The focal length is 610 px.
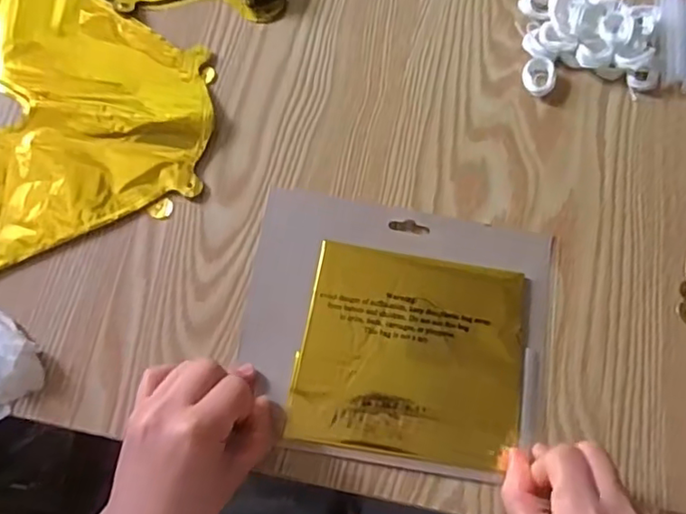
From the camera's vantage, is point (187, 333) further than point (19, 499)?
No

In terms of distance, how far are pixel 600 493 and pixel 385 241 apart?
0.192m

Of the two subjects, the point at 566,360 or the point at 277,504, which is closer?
the point at 566,360

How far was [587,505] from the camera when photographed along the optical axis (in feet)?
0.989

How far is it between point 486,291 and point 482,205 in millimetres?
64

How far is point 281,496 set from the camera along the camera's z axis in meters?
0.513

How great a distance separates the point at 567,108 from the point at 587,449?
9.60 inches

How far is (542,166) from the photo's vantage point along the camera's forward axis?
43.1cm

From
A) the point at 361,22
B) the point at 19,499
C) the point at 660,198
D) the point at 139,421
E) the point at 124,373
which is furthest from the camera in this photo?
the point at 19,499

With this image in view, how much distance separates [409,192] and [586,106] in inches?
5.84

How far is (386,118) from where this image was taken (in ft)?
1.450

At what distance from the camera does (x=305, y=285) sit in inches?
15.58

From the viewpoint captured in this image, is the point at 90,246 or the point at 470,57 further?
the point at 470,57

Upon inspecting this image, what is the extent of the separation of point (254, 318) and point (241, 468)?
0.096 metres

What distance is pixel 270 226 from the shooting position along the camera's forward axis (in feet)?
1.352

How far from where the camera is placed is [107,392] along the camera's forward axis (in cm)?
37.9

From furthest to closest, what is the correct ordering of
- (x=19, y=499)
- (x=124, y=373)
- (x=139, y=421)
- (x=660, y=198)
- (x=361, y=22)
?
(x=19, y=499)
(x=361, y=22)
(x=660, y=198)
(x=124, y=373)
(x=139, y=421)

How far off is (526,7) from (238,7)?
221 millimetres

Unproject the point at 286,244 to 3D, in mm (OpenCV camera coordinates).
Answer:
(-38, -8, 406)

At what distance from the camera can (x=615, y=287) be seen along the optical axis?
404 mm

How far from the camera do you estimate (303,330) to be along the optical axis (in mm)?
389

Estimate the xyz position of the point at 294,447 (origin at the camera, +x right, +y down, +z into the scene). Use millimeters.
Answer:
(-30, 115, 366)

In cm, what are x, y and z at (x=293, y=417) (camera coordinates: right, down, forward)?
(-3.1, 9.9, 37.2)
